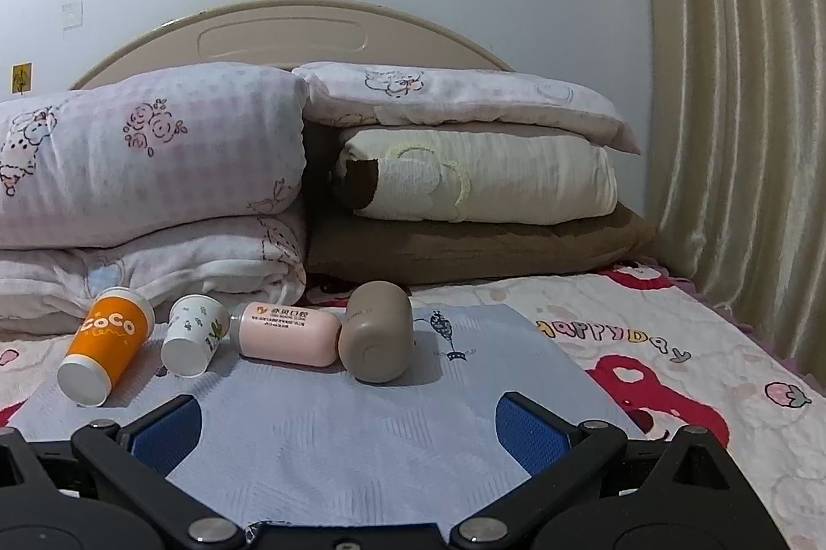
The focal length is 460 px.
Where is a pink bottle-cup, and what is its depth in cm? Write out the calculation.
Location: (288, 332)
Edges: (285, 363), (292, 306)
Apparent size = sqrt((292 - 285)^2 + (363 - 306)^2) = 57 px
Physical size ≈ 5.9 cm
Distance = focal length * physical size / apparent size = 460 * 5.9 / 57 = 47.6 cm
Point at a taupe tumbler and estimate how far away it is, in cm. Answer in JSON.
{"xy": [377, 339], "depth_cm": 42.9}
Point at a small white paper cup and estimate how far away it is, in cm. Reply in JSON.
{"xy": [194, 334], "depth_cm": 45.3}
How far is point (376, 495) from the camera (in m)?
0.32
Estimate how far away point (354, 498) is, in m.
0.32
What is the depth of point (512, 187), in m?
0.67
